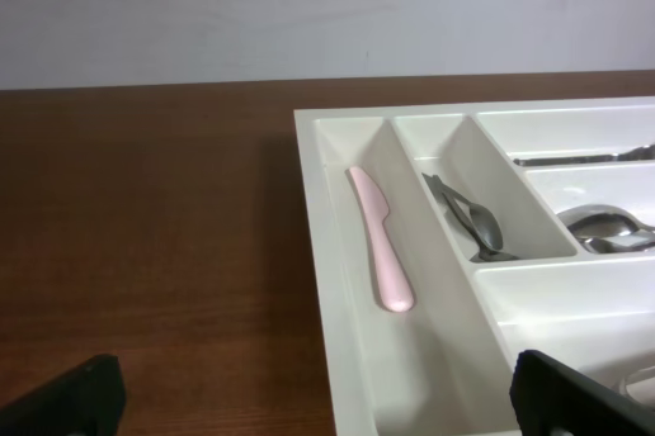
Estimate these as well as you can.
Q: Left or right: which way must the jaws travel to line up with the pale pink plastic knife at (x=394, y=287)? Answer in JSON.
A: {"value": "right"}
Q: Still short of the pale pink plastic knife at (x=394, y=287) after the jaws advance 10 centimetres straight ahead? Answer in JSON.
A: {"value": true}
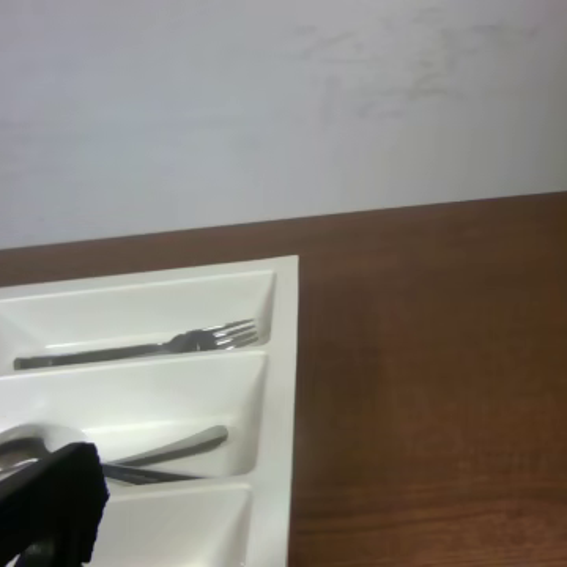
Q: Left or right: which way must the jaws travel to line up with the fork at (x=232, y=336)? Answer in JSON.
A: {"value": "left"}
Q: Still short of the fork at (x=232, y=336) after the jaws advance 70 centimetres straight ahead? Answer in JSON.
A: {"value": false}
